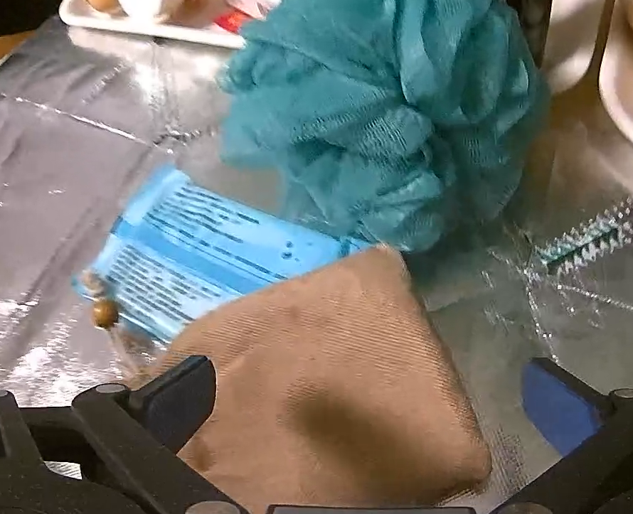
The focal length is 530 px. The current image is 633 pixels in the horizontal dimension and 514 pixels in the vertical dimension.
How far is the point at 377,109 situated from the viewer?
17.1 centimetres

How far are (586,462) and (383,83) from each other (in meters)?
0.140

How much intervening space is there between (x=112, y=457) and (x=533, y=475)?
0.151 m

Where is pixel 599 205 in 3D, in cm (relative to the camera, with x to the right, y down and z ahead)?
(12.8, -2.3, 21.9)

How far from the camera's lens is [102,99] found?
0.326 metres

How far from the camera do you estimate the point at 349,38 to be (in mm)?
173

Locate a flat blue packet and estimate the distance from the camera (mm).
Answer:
[207,253], 223 mm

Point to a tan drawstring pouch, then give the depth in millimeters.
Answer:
(335,380), 177 millimeters

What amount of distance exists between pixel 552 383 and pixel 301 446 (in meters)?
0.089

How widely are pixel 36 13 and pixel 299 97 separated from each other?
0.577 m

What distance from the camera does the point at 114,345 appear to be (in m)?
0.216

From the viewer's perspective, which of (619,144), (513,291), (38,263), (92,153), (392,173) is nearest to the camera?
(392,173)

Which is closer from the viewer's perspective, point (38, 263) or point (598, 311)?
point (598, 311)

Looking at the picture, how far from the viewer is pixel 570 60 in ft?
0.835

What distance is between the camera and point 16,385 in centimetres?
22.1

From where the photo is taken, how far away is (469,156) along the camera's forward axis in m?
0.183

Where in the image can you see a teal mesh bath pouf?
(386, 97)

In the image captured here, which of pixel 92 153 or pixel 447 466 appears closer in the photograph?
pixel 447 466

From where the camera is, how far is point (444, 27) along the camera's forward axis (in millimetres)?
164

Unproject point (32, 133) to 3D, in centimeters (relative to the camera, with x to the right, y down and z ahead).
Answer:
(-19.7, -8.2, 32.3)
